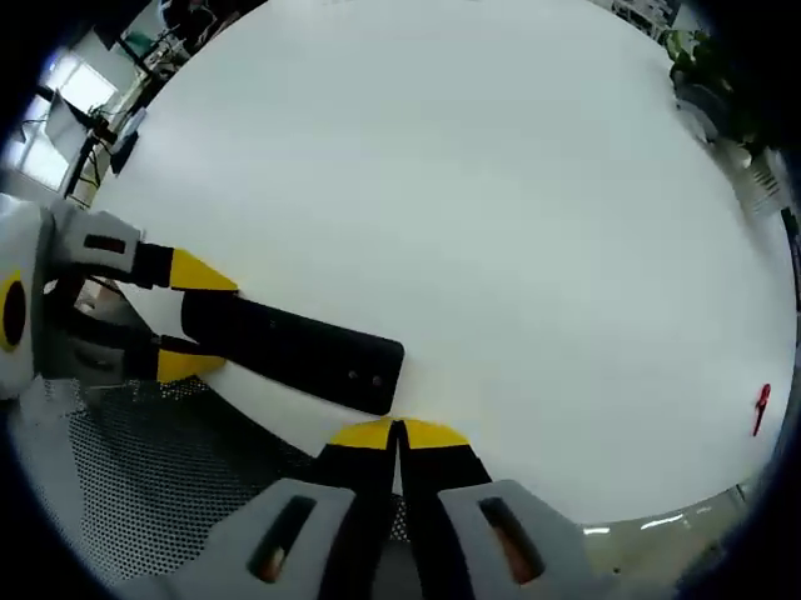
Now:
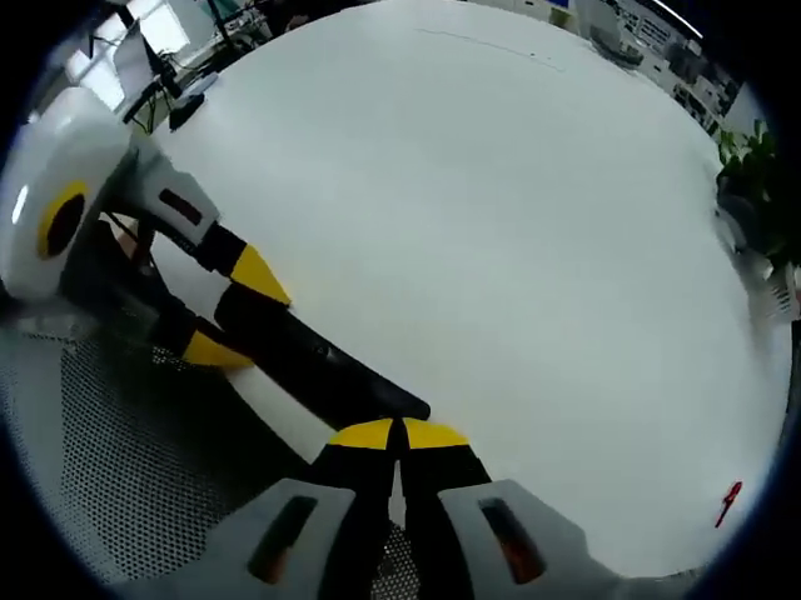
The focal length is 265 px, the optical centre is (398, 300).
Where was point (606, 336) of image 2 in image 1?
[583, 238]
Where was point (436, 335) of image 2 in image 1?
[388, 277]
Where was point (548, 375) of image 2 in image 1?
[526, 292]
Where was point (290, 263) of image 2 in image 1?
[236, 252]
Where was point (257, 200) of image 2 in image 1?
[198, 206]
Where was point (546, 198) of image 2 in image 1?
[478, 113]
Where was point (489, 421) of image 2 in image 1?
[471, 357]
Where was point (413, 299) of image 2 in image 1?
[356, 247]
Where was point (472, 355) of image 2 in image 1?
[432, 289]
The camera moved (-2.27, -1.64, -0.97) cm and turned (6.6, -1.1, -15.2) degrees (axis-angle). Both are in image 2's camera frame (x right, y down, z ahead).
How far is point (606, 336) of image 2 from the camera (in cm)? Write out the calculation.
Match in image 1: (583, 238)
Lens distortion: too large to triangulate
Depth ≈ 13.4 cm
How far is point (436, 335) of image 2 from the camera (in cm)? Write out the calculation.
Match in image 1: (388, 277)
Lens distortion: small
Corrected for the turn = (388, 277) rotated by (-6.6, 1.1, 15.2) degrees = (395, 306)
Shift in x = 395 - 436 = -41 px
Pixels from centre = 395 - 398 = -3 px
Depth = (focal length * move right - pixels from centre * move ahead) / shift = (265 * (-2.27) - (-3) * (-0.97)) / (-41) = (-601.55 - 2.91) / (-41) = -604.46 / (-41) = 14.7 cm
